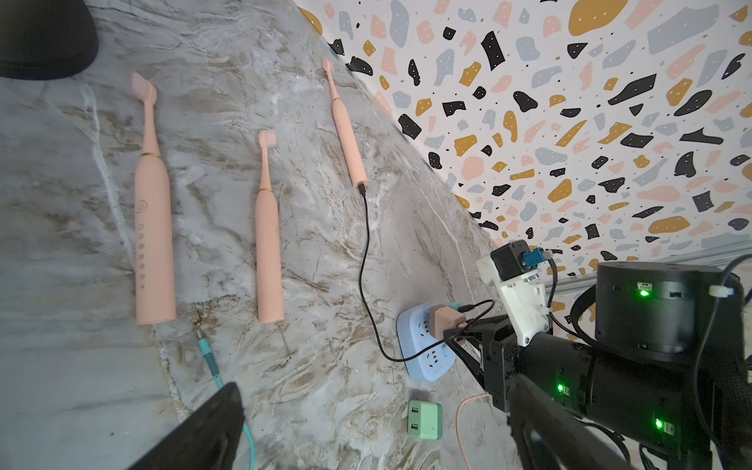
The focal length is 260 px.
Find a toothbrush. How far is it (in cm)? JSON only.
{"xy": [155, 278], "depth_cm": 20.7}
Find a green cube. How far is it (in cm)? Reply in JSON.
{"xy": [424, 412], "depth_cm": 35.2}
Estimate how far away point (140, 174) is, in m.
0.221
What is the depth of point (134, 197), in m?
0.228
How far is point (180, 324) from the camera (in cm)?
22.6
